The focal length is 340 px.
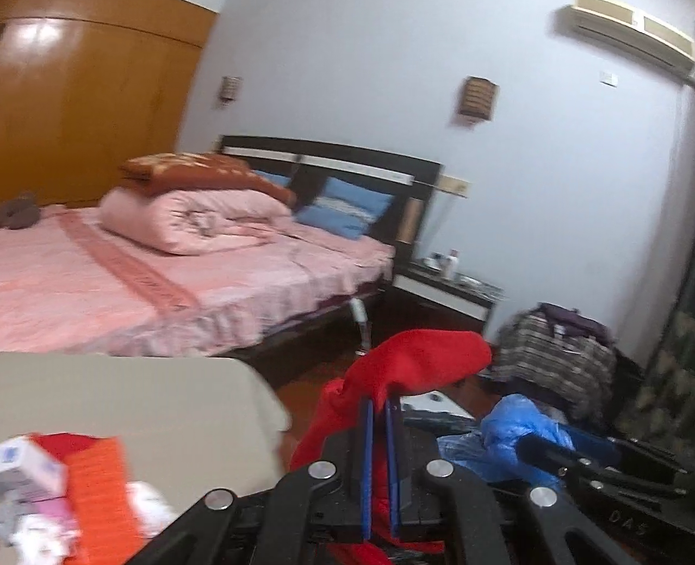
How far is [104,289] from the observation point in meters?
0.71

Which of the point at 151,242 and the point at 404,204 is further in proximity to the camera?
the point at 404,204

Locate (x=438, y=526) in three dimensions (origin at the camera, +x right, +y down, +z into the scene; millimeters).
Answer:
(19, 54, 58)

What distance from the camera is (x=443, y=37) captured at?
161.5cm

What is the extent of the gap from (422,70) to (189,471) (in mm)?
2170

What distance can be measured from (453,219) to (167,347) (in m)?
1.54

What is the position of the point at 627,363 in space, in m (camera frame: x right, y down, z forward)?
(1.410, 0.371, 1.205)

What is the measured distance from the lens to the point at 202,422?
0.35 m

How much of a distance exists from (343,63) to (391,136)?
0.72 metres

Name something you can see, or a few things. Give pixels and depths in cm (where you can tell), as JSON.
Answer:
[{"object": "blue plastic bag", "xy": [520, 427], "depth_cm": 15.0}, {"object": "beige table", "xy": [106, 389], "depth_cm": 33.9}, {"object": "small white box", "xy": [19, 465]}]

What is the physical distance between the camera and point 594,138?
1316 millimetres

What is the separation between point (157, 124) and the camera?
2696 millimetres

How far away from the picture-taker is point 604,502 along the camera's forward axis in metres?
0.08

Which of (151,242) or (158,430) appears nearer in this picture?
(158,430)

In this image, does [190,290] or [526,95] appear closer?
[190,290]

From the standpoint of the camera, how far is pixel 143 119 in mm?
2525

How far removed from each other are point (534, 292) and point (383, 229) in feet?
3.00

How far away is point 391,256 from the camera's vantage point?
1.82 metres
